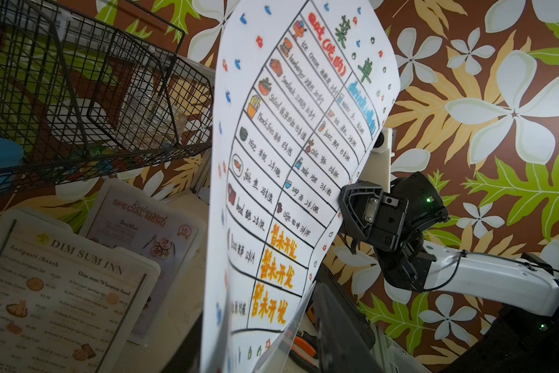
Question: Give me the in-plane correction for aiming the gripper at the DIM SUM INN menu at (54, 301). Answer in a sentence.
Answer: You'd go 247mm left and 155mm down.

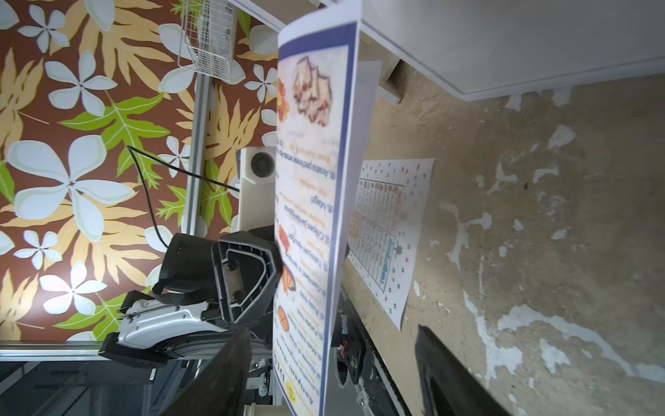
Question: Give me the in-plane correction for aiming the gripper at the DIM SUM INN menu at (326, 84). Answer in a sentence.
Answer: You'd go 2mm left and 87mm up.

